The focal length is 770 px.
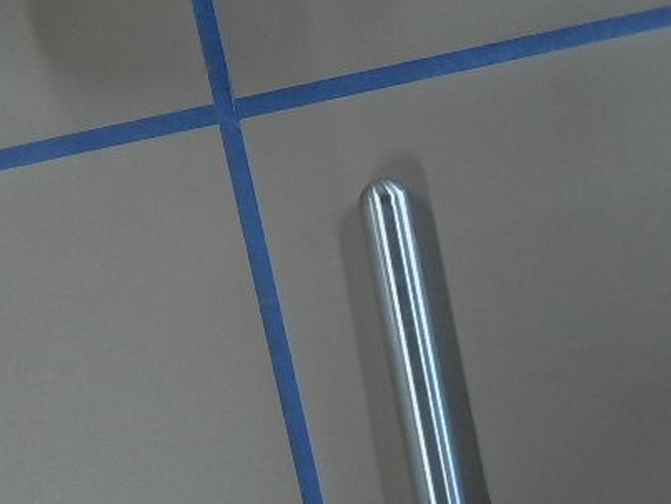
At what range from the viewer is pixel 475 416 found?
376mm

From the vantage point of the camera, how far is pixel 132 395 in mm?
372

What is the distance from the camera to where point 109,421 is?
0.37 m

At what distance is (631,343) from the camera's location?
37.7 centimetres

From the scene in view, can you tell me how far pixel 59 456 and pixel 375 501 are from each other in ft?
0.51

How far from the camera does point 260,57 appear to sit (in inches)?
14.68

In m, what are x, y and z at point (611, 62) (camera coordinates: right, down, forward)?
(0.132, -0.091, 0.376)

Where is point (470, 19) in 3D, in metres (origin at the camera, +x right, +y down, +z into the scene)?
(0.064, -0.110, 0.375)

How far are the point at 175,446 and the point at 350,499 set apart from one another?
0.09 meters

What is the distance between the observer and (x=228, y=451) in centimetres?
37.4

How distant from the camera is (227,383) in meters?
0.37

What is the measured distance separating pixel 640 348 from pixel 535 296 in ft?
0.19

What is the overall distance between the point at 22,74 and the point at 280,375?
188 millimetres

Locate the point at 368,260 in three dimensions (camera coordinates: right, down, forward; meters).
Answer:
(0.016, 0.004, 0.372)

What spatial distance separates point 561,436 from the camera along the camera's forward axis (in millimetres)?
376

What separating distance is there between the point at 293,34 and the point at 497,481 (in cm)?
23.8

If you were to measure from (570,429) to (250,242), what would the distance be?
0.596 ft

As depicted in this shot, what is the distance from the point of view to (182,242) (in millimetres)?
373
